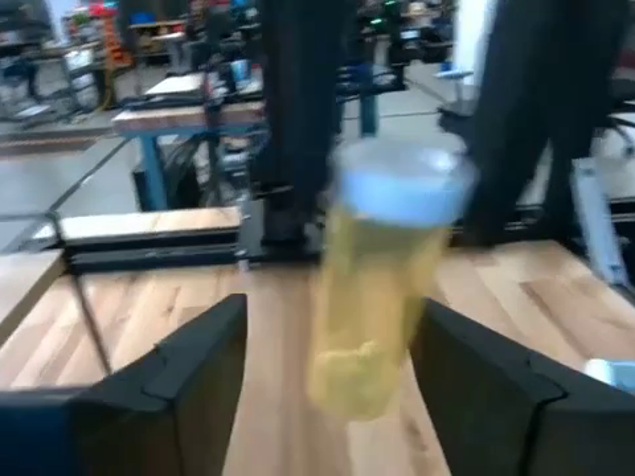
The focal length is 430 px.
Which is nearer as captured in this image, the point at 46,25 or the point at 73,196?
the point at 73,196

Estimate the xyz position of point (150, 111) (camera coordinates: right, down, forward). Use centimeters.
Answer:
(-59.4, -44.8, 149.1)

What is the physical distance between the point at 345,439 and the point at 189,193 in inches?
75.52

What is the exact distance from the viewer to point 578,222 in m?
0.565

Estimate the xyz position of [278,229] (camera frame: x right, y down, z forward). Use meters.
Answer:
(-0.051, -0.011, 0.552)

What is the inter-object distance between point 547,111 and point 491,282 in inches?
8.17

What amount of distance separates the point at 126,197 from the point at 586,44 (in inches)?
114.40

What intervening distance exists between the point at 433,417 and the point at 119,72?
6.347m

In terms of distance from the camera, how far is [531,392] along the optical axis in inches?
2.49

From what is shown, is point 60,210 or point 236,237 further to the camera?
point 60,210

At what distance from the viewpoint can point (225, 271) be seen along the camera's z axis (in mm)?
548

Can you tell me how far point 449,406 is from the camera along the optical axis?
86 millimetres

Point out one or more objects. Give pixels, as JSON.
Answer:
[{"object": "yellow bottle", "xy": [380, 286]}]

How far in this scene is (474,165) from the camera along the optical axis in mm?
516

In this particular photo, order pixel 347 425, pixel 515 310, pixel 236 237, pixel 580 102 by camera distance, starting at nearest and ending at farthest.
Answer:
1. pixel 347 425
2. pixel 515 310
3. pixel 580 102
4. pixel 236 237

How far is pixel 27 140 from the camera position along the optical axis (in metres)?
4.288

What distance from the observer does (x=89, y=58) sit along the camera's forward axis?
17.348 feet

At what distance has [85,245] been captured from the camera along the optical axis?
590 mm
